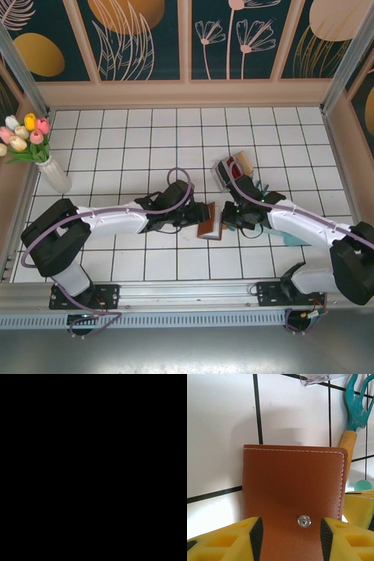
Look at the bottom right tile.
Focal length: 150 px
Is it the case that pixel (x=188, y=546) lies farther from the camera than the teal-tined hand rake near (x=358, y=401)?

no

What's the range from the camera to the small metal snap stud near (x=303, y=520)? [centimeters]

~10.6 centimeters

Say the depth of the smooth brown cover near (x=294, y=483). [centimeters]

~10.5 centimeters

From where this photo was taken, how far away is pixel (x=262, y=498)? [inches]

~4.4 inches

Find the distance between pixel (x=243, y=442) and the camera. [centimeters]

~12.9 centimeters

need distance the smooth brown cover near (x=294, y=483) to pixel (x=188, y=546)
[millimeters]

~66 millimeters

